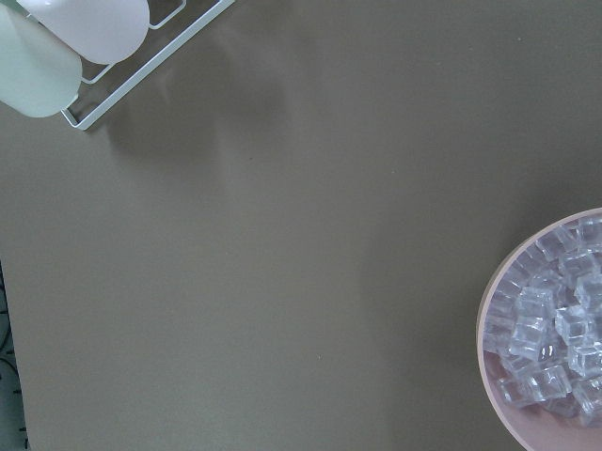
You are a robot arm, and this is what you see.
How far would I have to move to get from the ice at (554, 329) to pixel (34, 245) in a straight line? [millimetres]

approximately 509 millimetres

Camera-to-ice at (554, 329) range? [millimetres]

approximately 338 millimetres

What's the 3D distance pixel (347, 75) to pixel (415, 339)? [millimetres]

approximately 263 millimetres

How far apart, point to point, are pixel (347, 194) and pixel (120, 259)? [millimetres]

approximately 246 millimetres

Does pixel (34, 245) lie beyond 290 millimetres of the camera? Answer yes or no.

yes

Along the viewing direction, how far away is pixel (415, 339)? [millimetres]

approximately 417 millimetres

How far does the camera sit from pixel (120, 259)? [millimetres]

approximately 461 millimetres

